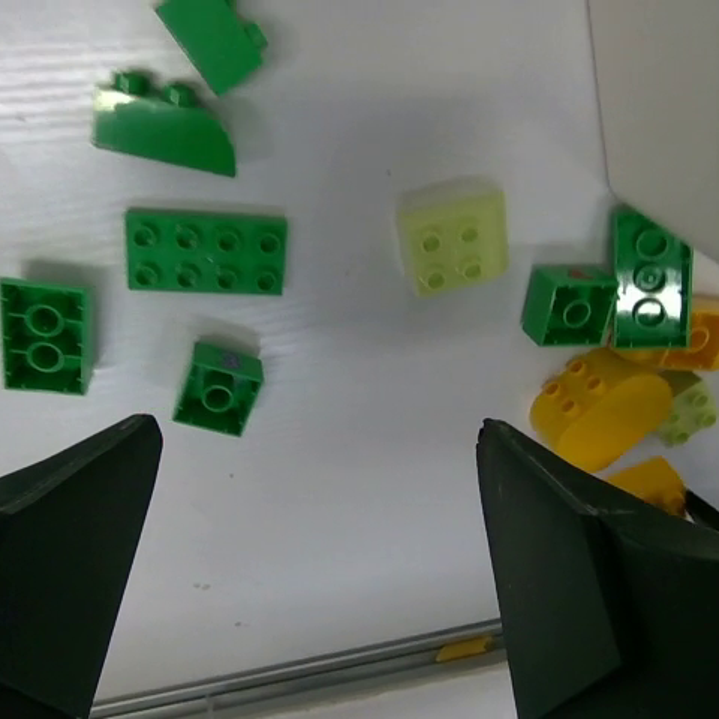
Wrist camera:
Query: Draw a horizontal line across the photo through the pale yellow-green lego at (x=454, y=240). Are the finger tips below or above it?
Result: The finger tips appear below the pale yellow-green lego at (x=454, y=240) in the photo.
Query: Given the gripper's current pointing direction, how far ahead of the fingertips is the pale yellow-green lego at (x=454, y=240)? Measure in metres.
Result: In the gripper's forward direction, the gap from the tips to the pale yellow-green lego at (x=454, y=240) measures 0.108 metres.
